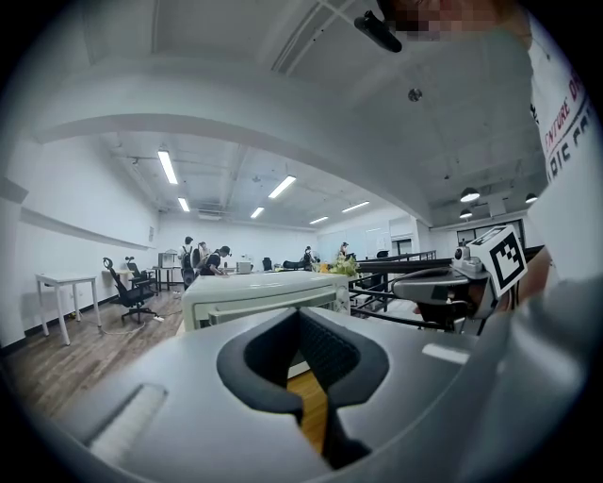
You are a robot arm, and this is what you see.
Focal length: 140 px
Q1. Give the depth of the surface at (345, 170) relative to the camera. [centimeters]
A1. It's 167.1 centimeters away.

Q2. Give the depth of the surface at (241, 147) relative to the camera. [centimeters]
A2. It's 263.7 centimeters away.

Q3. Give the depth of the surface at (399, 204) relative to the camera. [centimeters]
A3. It's 280.4 centimeters away.

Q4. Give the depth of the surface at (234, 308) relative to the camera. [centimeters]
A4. It's 24.5 centimeters away.

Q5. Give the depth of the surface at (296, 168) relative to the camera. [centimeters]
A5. It's 371.4 centimeters away.

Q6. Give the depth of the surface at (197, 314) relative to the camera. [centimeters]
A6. It's 20.6 centimeters away.

